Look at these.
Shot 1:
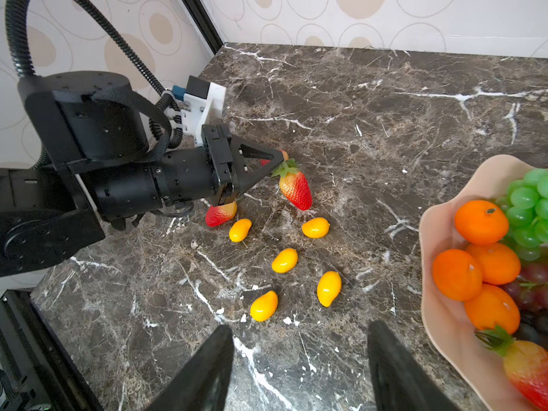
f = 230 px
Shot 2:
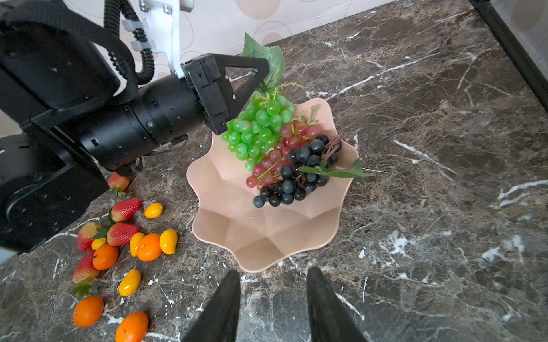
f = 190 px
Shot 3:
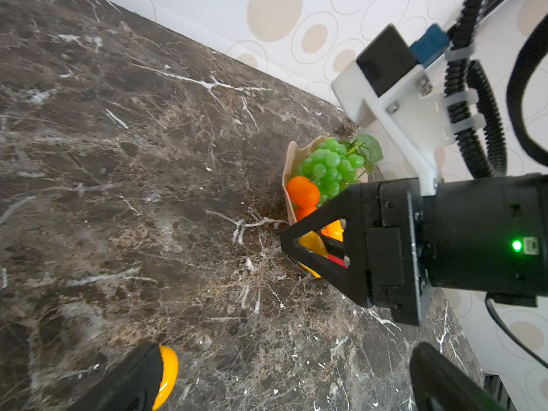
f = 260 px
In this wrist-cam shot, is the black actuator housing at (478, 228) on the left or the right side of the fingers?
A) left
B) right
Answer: B)
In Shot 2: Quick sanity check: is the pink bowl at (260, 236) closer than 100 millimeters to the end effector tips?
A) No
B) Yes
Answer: A)
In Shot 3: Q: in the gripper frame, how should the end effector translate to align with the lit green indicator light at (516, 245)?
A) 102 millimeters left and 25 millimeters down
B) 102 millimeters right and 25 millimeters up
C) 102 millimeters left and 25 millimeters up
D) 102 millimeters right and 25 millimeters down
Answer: B)
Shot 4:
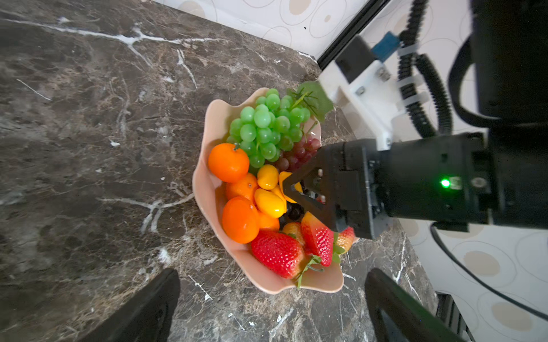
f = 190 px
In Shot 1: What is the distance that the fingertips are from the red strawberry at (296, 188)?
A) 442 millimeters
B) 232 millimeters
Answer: B)
